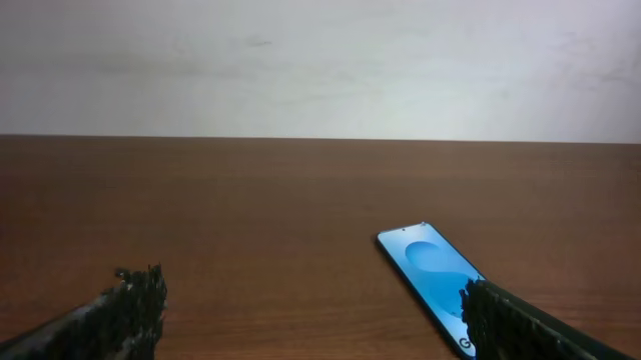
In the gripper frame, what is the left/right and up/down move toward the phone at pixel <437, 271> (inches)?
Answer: Go 4.6 inches right and 6.1 inches down.
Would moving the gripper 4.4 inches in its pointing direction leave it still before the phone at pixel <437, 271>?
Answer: Yes
